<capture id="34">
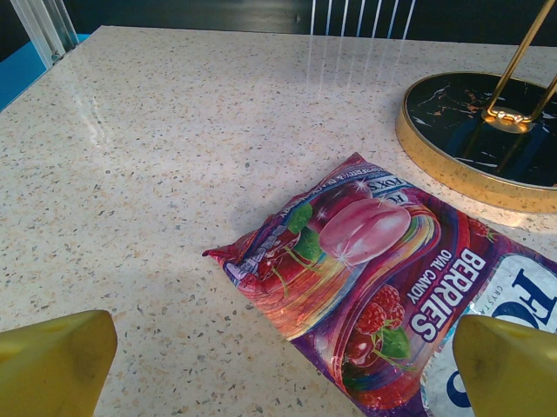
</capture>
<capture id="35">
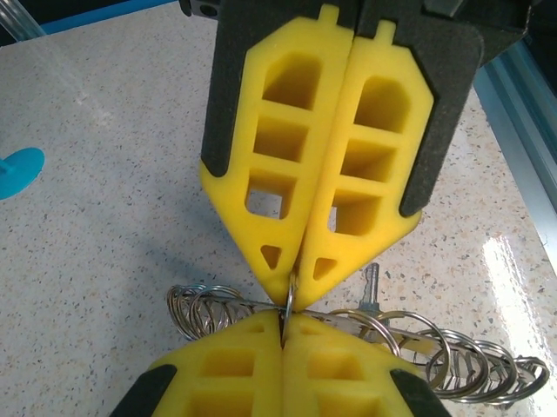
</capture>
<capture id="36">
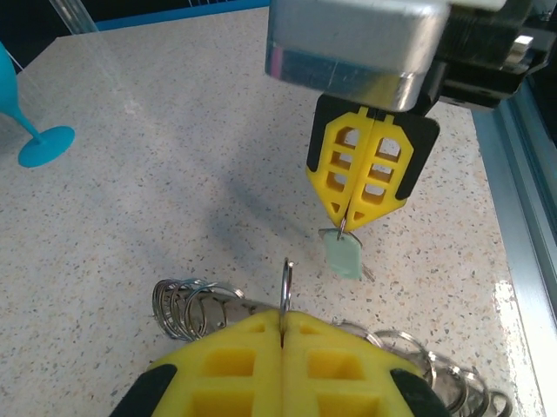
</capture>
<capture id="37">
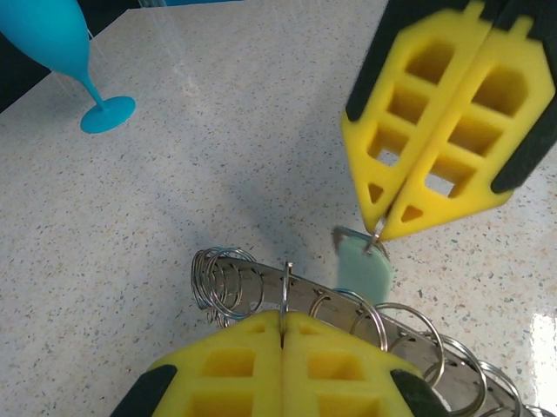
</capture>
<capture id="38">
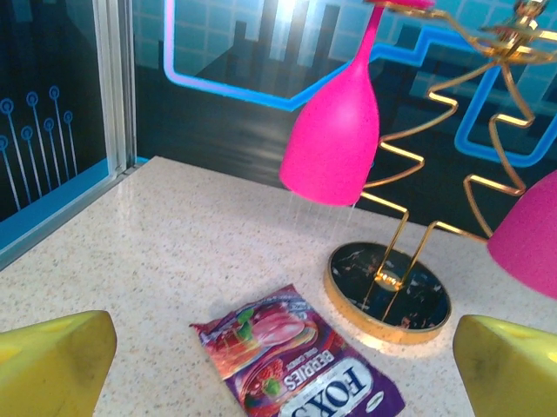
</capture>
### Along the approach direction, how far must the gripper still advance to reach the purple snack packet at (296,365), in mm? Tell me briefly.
Looks like 128 millimeters.

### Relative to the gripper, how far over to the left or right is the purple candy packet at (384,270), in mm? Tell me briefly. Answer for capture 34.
45 millimeters to the right, approximately.

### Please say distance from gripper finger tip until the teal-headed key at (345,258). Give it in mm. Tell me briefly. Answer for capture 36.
107 millimeters away.

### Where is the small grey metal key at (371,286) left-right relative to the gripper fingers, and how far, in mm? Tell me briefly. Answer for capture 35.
58 millimeters to the right, more or less.

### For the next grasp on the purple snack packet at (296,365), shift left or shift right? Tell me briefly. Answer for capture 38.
I'm going with right.

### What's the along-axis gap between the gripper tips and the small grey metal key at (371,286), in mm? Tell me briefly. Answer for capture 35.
I'd say 109 millimeters.

